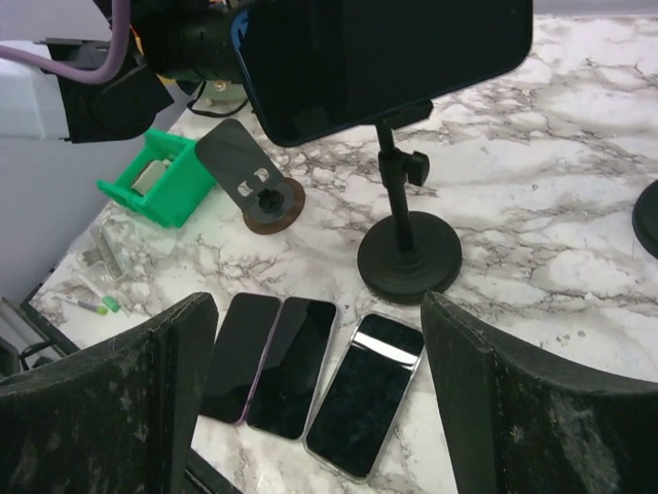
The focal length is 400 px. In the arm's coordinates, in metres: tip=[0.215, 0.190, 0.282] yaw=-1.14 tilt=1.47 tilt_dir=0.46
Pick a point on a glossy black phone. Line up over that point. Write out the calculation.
Glossy black phone: at (250, 321)
Going straight down, the gripper lands at: (429, 430)
Gap right in the picture ≈ -0.189 m
Gap up in the picture ≈ 0.130 m
Picture right, in the arm's axes = (cos(yaw), sin(yaw)) = (cos(-1.14), sin(-1.14)) = (0.418, -0.909)
Picture up, in the arm's axes = (-sin(yaw), cos(yaw)) = (0.909, 0.418)
Move = gap right × picture right + gap up × picture up = -0.189 × (0.418, -0.909) + 0.130 × (0.909, 0.418) = (0.039, 0.226) m
New position = tip + move = (0.215, 0.190) + (0.039, 0.226) = (0.254, 0.416) m
Distance to move = √(0.039² + 0.226²) = 0.229 m
Lined up before the move (within 0.02 m)? 0.229 ≥ 0.02, so no
